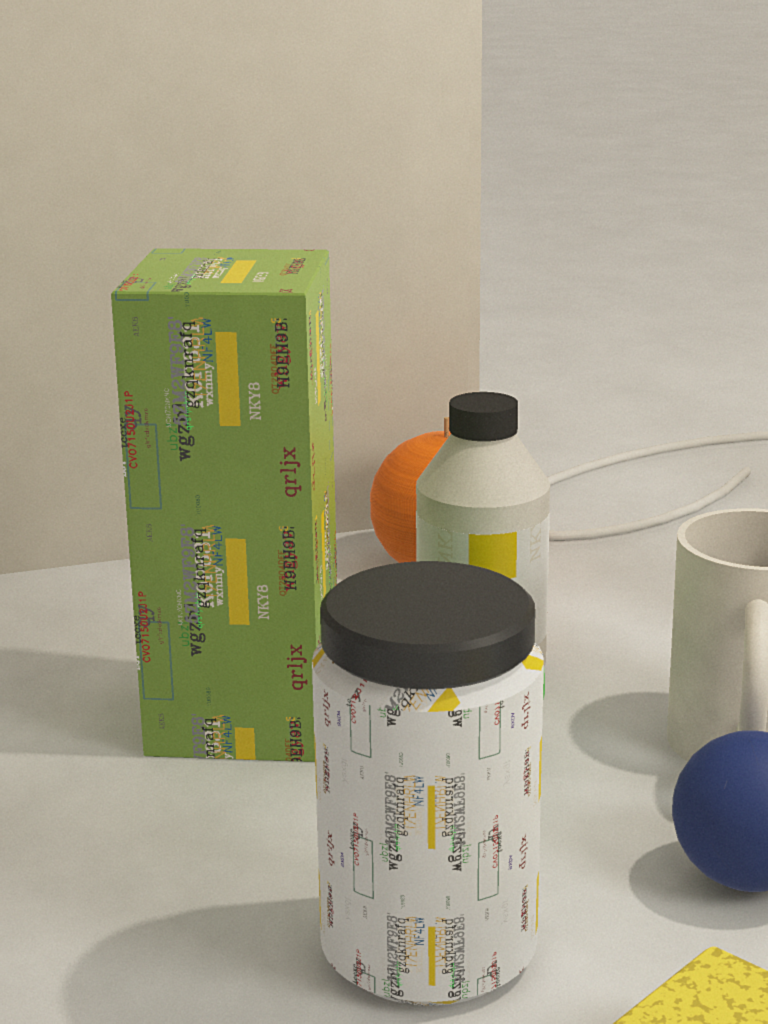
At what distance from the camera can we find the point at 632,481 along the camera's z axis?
1.025 meters

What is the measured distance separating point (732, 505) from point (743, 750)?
0.391 metres

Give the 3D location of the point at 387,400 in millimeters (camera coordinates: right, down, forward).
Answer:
(2, -59, 937)

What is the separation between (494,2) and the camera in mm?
3819

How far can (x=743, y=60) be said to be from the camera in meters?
2.832

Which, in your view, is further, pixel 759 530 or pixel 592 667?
pixel 592 667

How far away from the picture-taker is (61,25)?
82.3 centimetres

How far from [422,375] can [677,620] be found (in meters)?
0.275

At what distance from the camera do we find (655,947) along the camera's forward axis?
59.9 cm

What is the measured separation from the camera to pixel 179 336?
0.659 meters

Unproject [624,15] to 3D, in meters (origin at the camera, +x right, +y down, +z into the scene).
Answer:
(0.482, -0.996, 3.523)

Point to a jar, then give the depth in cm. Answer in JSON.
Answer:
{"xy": [428, 780], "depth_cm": 53.4}

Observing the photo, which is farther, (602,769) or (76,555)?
(76,555)

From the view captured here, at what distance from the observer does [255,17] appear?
0.847 meters

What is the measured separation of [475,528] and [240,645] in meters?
0.118

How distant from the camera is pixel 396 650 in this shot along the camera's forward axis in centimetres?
52.3

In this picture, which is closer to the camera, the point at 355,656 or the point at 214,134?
the point at 355,656

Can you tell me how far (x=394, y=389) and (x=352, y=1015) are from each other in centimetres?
43.4
